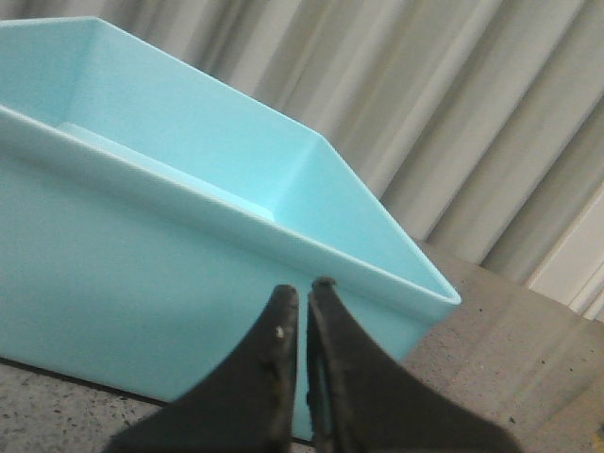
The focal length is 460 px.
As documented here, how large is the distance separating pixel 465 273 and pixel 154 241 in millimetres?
656

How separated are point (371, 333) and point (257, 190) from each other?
11.45 inches

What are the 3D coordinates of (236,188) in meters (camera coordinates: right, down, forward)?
(-0.067, -0.020, 0.471)

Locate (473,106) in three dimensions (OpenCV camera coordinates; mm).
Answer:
(266, -158, 729)

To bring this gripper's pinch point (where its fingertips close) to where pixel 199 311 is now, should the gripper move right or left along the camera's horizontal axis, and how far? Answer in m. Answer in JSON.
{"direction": "left", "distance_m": 0.041}

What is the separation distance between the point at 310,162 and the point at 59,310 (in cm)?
31.0

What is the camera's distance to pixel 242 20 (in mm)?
610

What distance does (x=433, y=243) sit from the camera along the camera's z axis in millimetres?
812

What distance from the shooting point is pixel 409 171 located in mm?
761

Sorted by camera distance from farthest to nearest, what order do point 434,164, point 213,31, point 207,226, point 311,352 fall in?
1. point 434,164
2. point 213,31
3. point 207,226
4. point 311,352

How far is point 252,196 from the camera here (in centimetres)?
47.7

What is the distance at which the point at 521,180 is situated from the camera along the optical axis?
79.1cm

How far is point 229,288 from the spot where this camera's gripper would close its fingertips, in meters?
0.073

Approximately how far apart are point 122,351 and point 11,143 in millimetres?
90

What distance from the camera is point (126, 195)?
0.529 feet

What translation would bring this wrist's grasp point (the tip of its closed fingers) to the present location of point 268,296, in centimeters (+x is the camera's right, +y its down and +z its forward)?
(-1.3, 0.3, 7.1)

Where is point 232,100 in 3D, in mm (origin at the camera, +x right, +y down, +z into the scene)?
(-65, -100, 435)

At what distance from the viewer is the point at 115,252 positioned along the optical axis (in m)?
0.170

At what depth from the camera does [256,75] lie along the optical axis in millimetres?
605

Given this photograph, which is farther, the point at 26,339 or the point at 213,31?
the point at 213,31

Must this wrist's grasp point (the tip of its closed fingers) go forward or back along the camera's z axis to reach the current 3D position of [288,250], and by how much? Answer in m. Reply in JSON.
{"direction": "forward", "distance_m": 0.063}

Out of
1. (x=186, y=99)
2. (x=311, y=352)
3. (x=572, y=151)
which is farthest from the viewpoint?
(x=572, y=151)

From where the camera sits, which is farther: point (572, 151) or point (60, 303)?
point (572, 151)

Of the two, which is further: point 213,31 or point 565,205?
point 565,205

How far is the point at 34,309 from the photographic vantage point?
176 millimetres

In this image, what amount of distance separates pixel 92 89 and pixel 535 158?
2.231ft

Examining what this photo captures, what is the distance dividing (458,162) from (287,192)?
1.257ft
